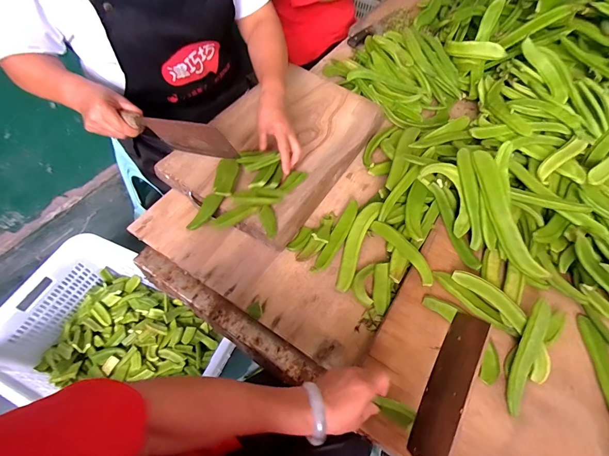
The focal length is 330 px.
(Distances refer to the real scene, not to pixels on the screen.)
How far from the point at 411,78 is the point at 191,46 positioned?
1.723 ft

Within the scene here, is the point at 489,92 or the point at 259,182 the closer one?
the point at 259,182

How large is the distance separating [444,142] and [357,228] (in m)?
0.289

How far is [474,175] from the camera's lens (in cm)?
60.8

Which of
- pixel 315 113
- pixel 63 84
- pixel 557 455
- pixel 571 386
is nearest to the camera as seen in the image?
pixel 557 455

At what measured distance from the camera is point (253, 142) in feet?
2.273

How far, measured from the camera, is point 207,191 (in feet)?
2.067

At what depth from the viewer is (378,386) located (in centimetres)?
41.9

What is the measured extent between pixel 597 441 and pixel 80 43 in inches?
42.11

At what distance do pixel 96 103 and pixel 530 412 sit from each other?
82.3cm

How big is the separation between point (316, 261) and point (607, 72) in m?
0.745

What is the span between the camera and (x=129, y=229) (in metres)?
0.613

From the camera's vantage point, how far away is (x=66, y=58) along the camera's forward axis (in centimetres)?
66.3

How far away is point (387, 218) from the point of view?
653 mm

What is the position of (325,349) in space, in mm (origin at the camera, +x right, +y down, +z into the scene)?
(34, 197, 531)

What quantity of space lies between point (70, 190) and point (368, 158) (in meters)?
1.288

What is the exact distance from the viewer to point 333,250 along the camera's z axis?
617mm

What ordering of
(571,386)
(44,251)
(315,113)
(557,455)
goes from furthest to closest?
(44,251)
(315,113)
(571,386)
(557,455)

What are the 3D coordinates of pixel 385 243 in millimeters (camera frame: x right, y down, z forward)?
(158, 31, 637)

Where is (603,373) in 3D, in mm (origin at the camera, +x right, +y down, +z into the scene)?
(466, 227, 512)

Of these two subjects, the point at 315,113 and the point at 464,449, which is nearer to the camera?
the point at 464,449

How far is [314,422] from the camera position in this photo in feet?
1.259

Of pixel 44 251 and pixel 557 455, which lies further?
pixel 44 251
